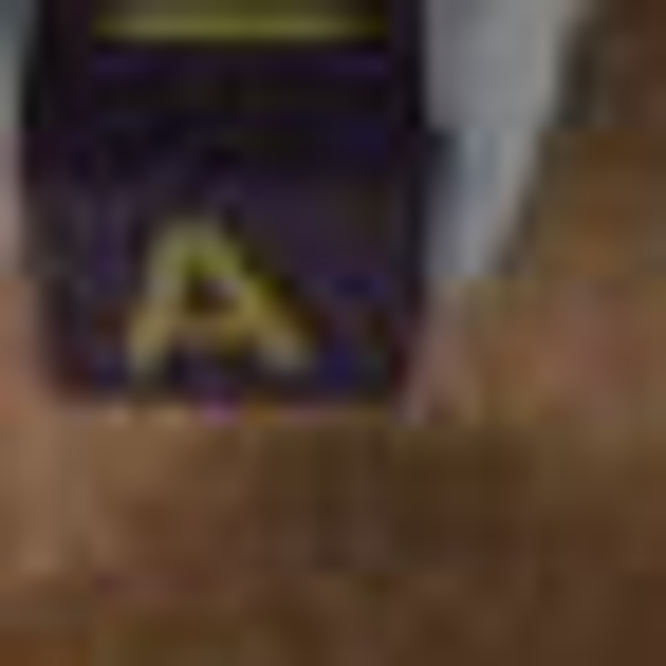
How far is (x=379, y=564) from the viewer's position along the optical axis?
0.22 m

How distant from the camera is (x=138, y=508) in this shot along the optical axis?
220 millimetres

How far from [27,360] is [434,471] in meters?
0.05

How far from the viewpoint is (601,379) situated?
0.800 feet

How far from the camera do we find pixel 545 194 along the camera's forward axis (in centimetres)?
27.6

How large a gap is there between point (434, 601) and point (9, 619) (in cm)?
4.5

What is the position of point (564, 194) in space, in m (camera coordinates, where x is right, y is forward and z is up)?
(0.033, 0.276, 0.020)

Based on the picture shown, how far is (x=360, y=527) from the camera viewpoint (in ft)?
0.72

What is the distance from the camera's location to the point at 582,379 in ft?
0.80

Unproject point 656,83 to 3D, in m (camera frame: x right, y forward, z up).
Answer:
(0.050, 0.301, 0.039)

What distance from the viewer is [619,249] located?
266 mm

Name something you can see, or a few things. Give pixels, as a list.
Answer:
- purple block (249,175)

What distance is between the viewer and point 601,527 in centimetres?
22.3

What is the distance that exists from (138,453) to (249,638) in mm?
30
